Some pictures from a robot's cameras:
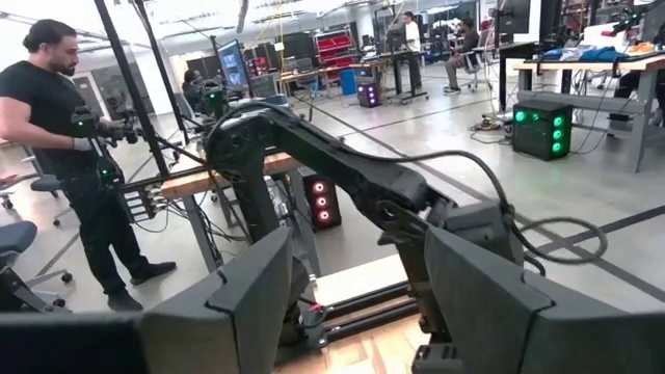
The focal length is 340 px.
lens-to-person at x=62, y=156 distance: 1.7 m.
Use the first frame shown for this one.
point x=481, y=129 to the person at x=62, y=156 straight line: 4.0 m.
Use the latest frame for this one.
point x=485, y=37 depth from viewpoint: 3.8 m.
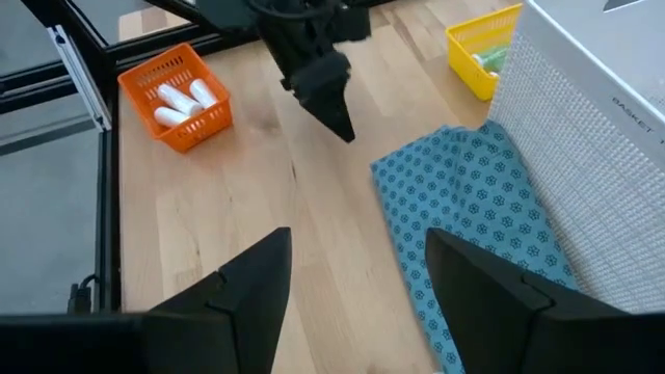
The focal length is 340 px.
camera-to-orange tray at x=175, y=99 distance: 0.5 m.
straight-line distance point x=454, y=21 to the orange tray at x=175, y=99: 0.5 m.
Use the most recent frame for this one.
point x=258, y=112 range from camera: 0.5 m.
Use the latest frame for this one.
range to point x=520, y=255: 0.3 m.
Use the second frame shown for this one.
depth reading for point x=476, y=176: 0.3 m.
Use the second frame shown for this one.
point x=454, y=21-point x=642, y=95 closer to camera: Point x=642, y=95.
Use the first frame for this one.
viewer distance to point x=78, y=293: 2.4 m.
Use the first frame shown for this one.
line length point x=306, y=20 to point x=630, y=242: 4.8 m.
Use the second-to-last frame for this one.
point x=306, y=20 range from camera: 5.1 m.
